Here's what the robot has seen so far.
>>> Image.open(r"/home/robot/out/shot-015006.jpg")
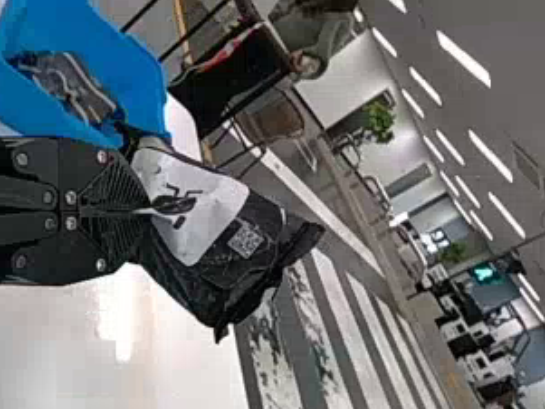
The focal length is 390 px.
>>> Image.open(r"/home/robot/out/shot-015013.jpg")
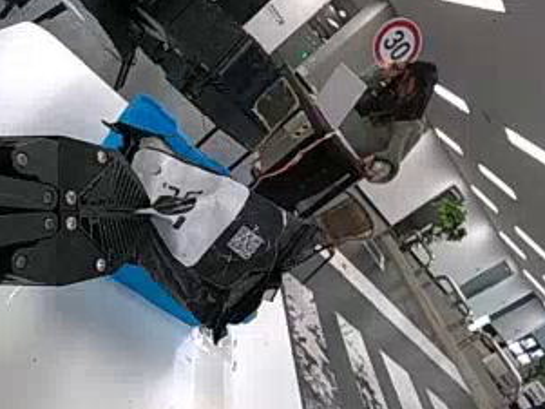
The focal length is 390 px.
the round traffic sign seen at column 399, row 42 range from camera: 3.5 metres.
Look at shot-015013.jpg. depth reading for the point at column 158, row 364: 0.4 metres.
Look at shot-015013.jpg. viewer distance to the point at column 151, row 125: 0.6 metres.
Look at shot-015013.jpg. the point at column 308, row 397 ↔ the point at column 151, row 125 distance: 1.9 metres.
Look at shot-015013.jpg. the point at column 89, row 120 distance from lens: 0.6 metres.
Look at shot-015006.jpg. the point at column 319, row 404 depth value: 2.3 metres.
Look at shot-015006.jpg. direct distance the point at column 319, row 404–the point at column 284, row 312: 0.6 metres.
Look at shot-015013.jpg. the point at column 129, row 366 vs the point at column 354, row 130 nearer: The point at column 129, row 366.
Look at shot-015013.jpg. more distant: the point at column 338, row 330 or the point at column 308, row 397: The point at column 338, row 330.
